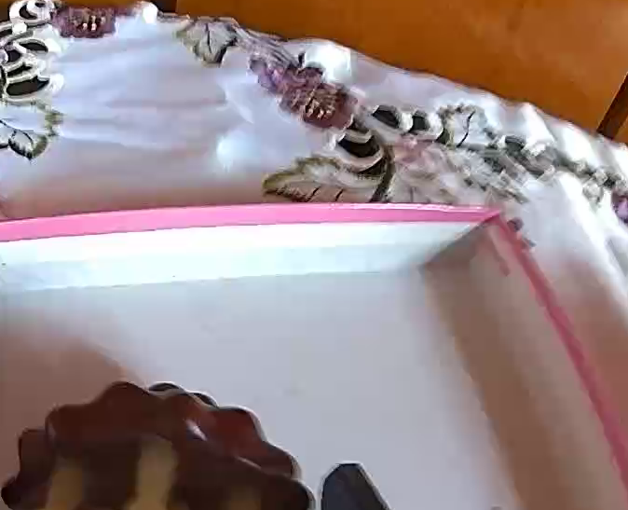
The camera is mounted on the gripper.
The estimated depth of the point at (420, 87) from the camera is 34.9 centimetres.
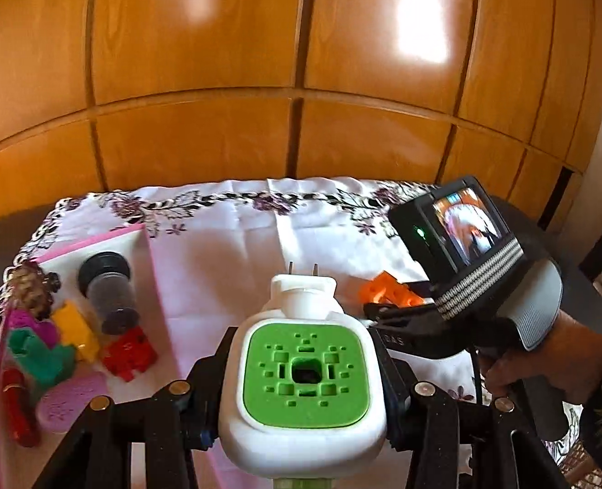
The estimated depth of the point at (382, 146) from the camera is 56.5 centimetres.
